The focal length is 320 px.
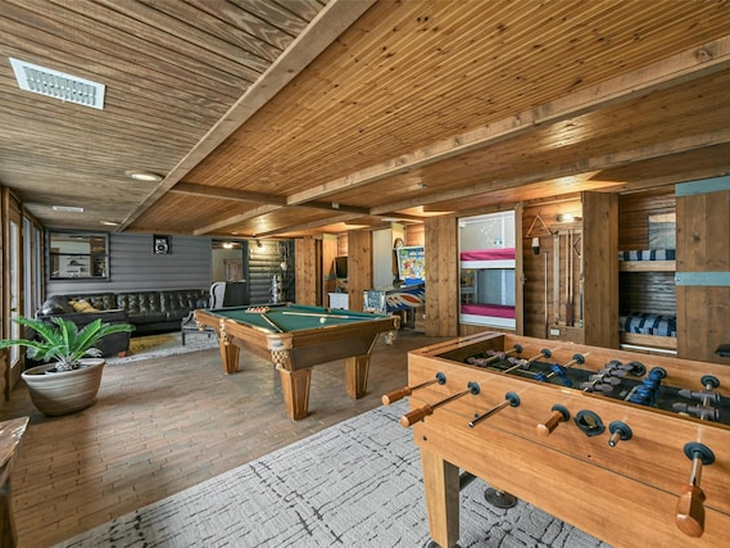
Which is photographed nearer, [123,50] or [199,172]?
[123,50]

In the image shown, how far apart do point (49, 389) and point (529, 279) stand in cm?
639

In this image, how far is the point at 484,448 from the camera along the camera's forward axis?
1239mm

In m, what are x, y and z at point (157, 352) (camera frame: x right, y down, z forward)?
(-3.52, 1.33, 5.55)

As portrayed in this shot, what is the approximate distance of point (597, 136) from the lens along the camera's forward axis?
2.89 m

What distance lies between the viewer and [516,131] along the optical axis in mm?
2513

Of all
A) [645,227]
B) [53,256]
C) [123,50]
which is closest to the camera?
[123,50]

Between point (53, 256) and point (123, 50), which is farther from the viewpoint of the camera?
point (53, 256)

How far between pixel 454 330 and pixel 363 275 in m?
3.04

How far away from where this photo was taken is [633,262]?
187 inches

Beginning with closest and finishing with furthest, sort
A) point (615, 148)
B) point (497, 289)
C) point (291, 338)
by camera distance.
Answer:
1. point (291, 338)
2. point (615, 148)
3. point (497, 289)

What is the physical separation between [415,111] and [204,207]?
470 cm

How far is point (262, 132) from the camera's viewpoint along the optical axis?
2.73 meters

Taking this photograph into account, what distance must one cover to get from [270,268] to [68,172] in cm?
745

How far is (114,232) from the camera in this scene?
818 centimetres

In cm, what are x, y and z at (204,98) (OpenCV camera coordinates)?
(-99, -109, 202)

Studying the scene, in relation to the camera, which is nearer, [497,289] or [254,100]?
[254,100]

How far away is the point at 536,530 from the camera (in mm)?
1633

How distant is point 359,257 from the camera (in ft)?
28.3

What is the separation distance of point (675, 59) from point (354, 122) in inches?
79.0

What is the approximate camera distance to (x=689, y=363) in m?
1.39

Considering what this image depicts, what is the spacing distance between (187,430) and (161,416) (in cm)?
51

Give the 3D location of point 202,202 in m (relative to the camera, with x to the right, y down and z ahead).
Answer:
(-2.68, -1.19, 5.36)
